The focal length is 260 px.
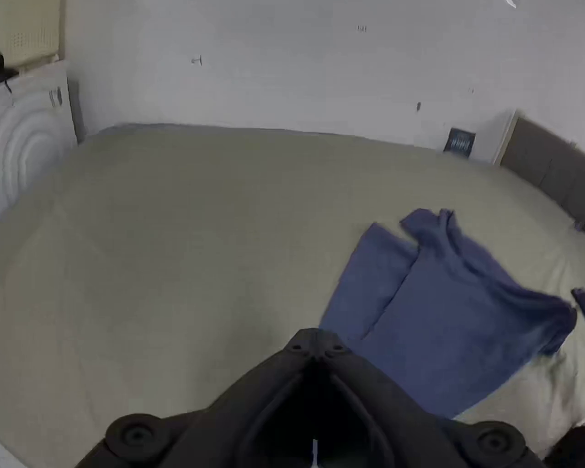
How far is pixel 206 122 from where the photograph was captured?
984 millimetres

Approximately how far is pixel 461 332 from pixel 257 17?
1.09m

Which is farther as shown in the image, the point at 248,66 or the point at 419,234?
the point at 248,66

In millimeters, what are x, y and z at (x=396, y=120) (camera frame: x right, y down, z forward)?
(450, -504, 1010)

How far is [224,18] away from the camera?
71.9 centimetres

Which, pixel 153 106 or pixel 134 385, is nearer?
pixel 134 385

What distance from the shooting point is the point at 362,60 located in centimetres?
84.1

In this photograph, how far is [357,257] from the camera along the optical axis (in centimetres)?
39.2

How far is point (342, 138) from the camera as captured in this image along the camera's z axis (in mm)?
829

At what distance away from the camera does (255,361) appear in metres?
0.27

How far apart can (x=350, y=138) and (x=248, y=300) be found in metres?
0.71

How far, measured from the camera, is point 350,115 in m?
1.00

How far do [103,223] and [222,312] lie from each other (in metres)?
0.31

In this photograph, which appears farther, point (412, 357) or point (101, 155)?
point (101, 155)

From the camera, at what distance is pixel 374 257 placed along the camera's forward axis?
0.39 metres

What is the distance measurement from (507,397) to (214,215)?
1.785 feet

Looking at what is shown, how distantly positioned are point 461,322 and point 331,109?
0.94m

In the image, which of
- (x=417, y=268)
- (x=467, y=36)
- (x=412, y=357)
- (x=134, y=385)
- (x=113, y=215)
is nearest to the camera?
(x=134, y=385)

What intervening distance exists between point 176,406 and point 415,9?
4.289 feet

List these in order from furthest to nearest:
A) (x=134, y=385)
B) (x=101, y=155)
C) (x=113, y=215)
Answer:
(x=101, y=155) > (x=113, y=215) > (x=134, y=385)

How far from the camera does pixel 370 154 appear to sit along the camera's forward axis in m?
0.74

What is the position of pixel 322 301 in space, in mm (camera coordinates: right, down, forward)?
(39, 90, 334)

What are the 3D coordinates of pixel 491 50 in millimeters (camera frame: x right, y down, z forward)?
(895, -846, 740)
